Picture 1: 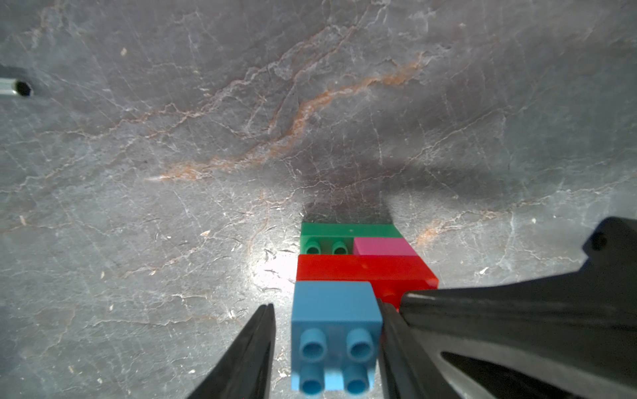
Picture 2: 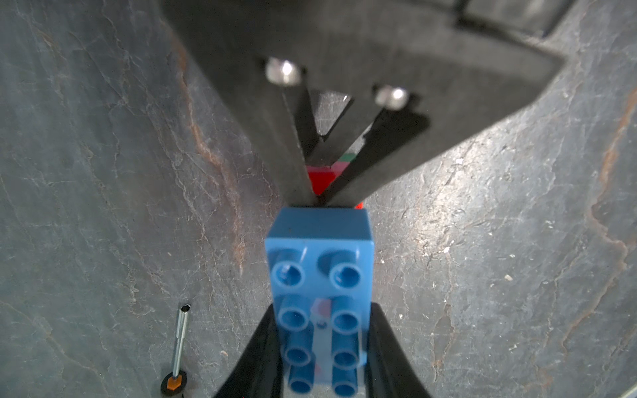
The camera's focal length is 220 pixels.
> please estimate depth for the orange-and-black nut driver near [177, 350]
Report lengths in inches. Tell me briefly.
It's 9 in away.
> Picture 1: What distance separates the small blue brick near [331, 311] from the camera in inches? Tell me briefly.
About 3 in.
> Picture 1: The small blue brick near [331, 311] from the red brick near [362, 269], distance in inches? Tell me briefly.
Around 1 in.
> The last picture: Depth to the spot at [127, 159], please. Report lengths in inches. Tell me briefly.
Maybe 7 in.
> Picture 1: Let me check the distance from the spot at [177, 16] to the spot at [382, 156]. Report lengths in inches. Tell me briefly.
approx 5 in
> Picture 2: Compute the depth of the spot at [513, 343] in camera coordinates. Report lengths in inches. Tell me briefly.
Estimated at 8 in.
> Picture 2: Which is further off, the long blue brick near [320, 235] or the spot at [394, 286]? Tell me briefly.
The spot at [394, 286] is farther.
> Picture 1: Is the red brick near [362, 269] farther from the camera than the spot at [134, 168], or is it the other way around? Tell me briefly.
The spot at [134, 168] is more distant.
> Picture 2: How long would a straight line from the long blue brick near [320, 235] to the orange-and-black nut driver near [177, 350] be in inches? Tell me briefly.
Somewhere around 10 in.
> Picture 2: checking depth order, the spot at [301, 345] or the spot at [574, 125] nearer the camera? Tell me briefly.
The spot at [301, 345] is closer.
